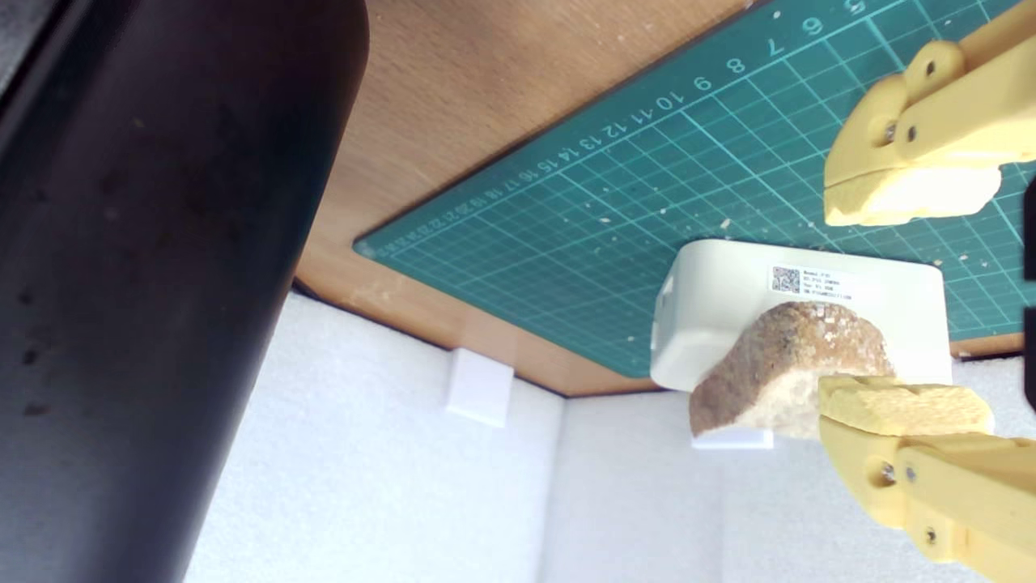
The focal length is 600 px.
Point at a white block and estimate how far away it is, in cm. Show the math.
Location: (480, 375)
Endpoints: (473, 419), (484, 356)
Size in pixels = sqrt((484 - 473)^2 + (419 - 356)^2) = 64 px
True size ≈ 6.6 cm
Distance from the camera = focal length * true size / size in pixels = 600 * 6.6 / 64 = 61.9 cm
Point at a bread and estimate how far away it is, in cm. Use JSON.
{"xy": [807, 341], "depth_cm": 25.6}
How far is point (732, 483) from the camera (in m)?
0.527
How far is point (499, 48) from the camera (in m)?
0.246
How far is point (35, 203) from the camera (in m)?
0.106
